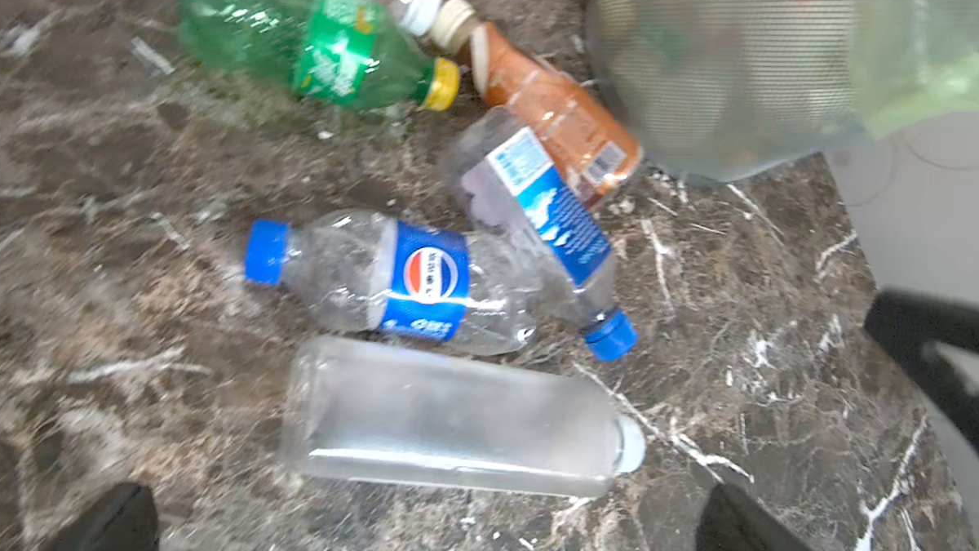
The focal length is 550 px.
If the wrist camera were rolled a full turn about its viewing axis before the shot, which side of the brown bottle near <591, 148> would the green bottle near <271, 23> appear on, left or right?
left
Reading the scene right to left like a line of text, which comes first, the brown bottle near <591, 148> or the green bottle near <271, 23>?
the brown bottle
